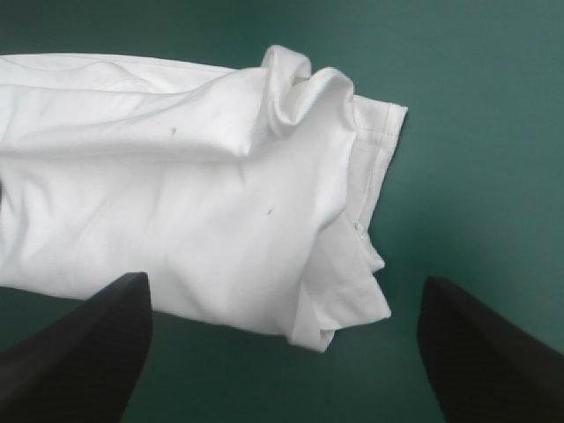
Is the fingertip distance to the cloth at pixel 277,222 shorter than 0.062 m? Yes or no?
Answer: No
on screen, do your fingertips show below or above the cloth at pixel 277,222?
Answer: Below
